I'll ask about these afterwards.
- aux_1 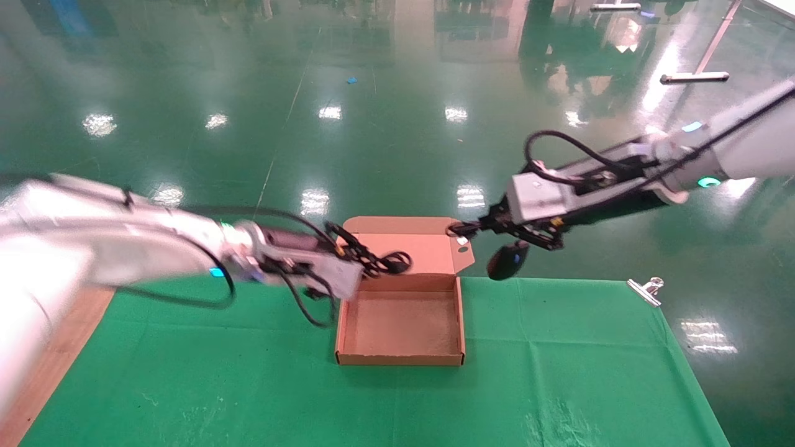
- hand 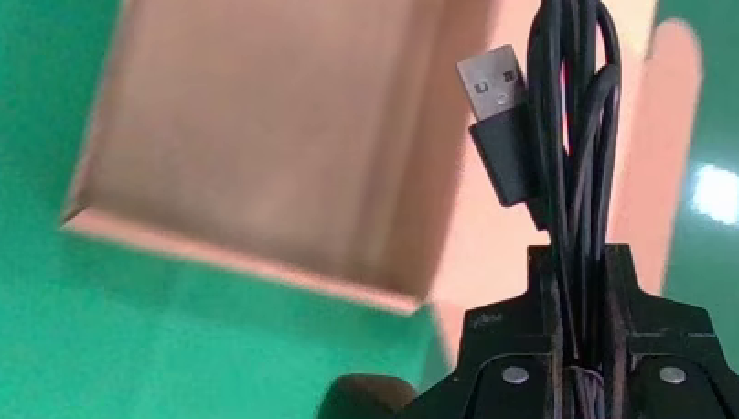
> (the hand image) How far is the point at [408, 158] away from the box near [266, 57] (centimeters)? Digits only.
10.0
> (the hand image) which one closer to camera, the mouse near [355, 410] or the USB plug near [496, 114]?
USB plug
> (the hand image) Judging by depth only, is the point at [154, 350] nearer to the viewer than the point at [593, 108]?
no
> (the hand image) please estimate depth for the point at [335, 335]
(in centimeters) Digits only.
47.5
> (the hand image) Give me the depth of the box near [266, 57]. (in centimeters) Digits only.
46.9
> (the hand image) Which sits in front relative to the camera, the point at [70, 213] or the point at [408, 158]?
point at [70, 213]
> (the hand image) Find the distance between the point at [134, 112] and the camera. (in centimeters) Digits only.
44.1
